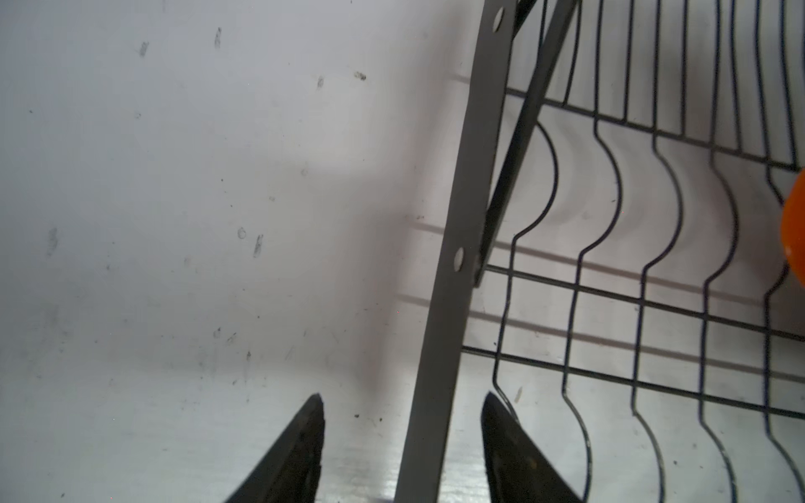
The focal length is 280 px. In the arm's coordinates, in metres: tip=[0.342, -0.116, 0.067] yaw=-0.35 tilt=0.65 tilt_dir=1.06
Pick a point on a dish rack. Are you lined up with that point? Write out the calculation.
Dish rack: at (730, 114)
Where the gripper would land if it went straight down: (386, 369)
Gap right in the image ≈ 0.215 m
Gap up in the image ≈ 0.138 m
Image right, in the arm's axes = (cos(yaw), sin(yaw)) = (cos(-0.35), sin(-0.35)) = (0.939, -0.343)
Image up, in the arm's axes = (-sin(yaw), cos(yaw)) = (0.343, 0.939)
Move = gap right * image right + gap up * image up = 0.215 * (0.939, -0.343) + 0.138 * (0.343, 0.939) = (0.249, 0.056) m
New position = tip + move = (0.342, -0.116) + (0.249, 0.056) = (0.591, -0.060) m
Length of the move = sqrt(0.249^2 + 0.056^2) = 0.255 m
Lined up (within 0.02 m)? 0.255 >= 0.02, so no
